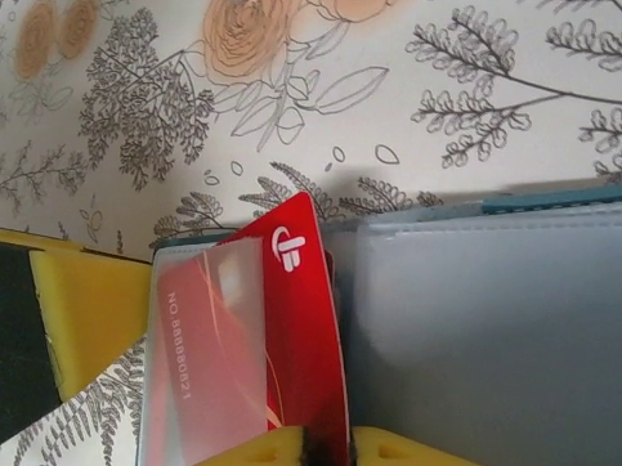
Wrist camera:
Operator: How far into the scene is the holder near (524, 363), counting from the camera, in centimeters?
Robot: 8.1 cm
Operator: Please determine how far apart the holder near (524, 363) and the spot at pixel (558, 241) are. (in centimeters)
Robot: 2.1 cm
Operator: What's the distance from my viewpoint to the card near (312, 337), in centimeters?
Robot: 9.5 cm
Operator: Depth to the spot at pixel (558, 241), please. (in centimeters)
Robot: 8.2 cm
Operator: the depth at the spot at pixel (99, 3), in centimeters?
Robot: 20.8 cm
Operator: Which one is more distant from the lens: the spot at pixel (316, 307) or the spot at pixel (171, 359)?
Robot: The spot at pixel (171, 359)
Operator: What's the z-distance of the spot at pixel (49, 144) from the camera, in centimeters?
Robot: 21.7 cm
